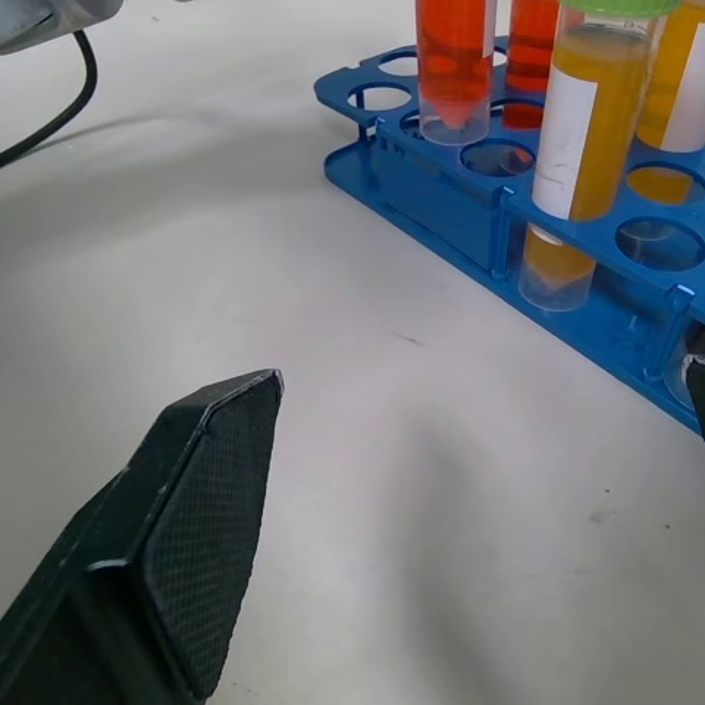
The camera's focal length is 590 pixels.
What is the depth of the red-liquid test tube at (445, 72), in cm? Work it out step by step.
True size ≈ 2.6 cm
Edges: (419, 72), (491, 72)
Apparent size = 491 - 419 = 72 px
Distance = focal length * true size / apparent size = 590 * 2.6 / 72 = 21.3 cm
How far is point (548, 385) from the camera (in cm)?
20.1
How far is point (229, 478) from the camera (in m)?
0.076
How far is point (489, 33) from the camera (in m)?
0.202
